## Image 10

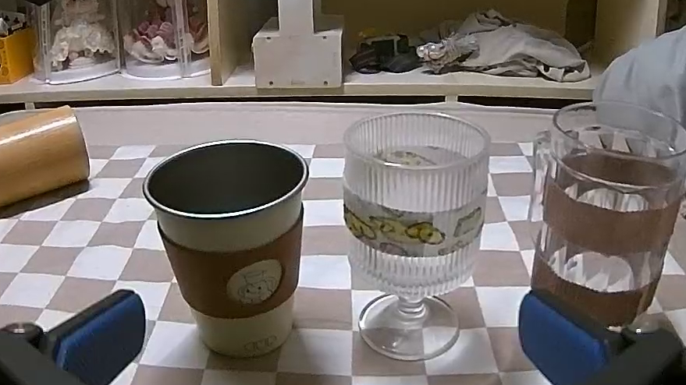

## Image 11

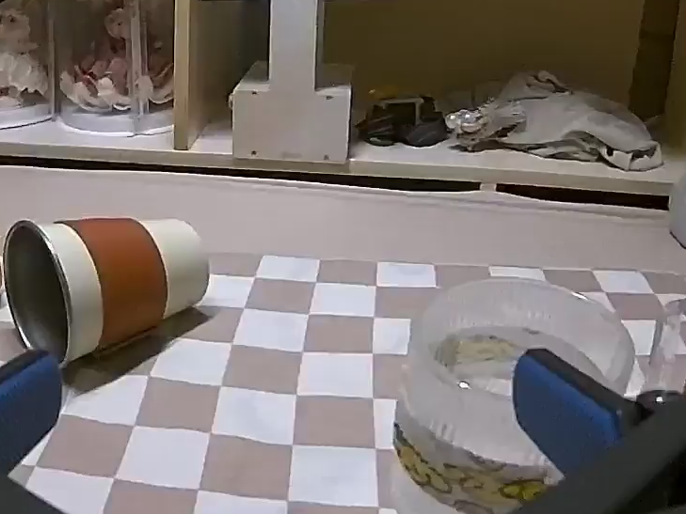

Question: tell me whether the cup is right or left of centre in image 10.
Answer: left

